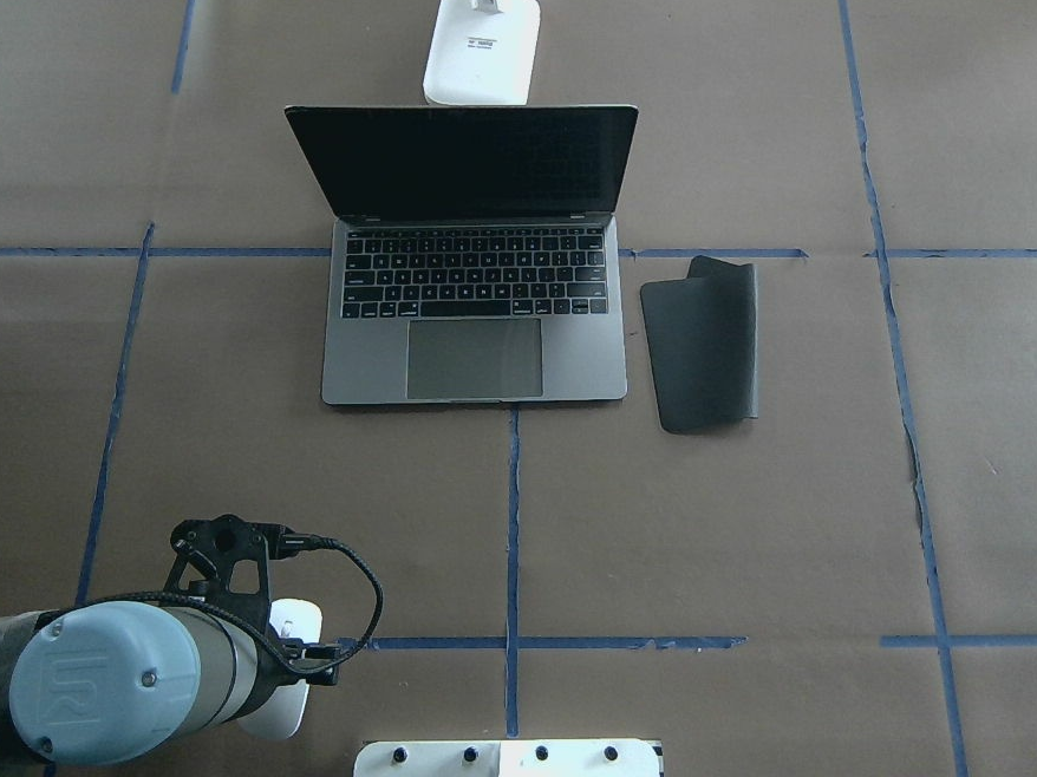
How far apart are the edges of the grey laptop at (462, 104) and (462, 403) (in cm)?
34.9
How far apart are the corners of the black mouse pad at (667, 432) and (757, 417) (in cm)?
9.1
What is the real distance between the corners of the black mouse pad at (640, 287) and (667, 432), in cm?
16.2
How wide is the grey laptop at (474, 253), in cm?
31.0
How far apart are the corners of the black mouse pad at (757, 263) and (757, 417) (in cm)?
16.9
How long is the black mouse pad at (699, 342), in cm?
19.4
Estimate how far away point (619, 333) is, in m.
0.857
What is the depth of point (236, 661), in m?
0.500
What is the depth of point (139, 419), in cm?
82.5
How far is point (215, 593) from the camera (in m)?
0.558
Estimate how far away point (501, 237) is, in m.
0.894
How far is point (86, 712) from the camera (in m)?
0.393
